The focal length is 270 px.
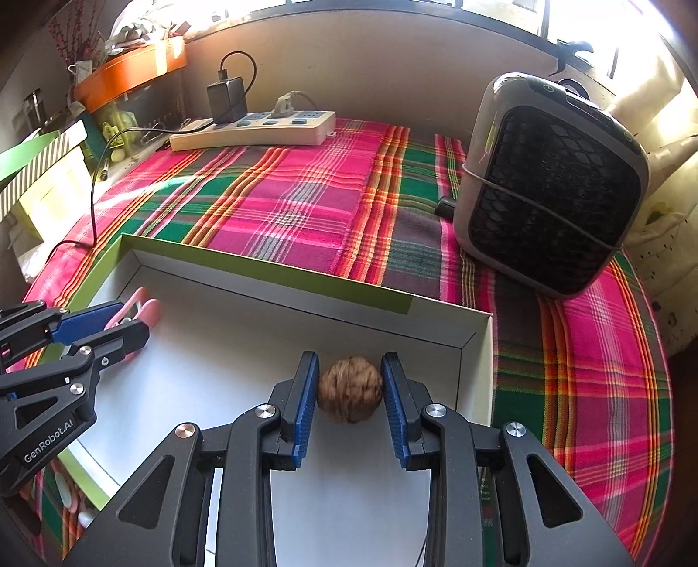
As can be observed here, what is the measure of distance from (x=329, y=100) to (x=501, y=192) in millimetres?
381

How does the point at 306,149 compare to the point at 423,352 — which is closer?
the point at 423,352

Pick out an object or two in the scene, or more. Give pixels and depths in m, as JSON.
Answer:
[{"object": "walnut", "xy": [350, 388], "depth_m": 0.099}]

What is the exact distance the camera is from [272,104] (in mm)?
391

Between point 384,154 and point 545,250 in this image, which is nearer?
point 545,250

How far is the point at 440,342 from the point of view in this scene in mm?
132

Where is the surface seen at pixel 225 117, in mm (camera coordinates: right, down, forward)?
(-169, -242, 286)

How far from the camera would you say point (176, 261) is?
0.144m

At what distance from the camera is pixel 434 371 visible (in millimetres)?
126

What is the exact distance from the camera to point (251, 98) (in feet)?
1.267

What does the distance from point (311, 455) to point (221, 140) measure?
1.208 feet

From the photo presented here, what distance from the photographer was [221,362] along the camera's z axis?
0.127 metres

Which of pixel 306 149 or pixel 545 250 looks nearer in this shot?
pixel 545 250

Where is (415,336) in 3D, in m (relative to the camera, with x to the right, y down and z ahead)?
(0.035, 0.022, 0.133)

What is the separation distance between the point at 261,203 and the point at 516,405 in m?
0.231

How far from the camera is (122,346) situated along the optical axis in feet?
0.350

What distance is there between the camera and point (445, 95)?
12.12 inches

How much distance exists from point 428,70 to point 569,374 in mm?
420
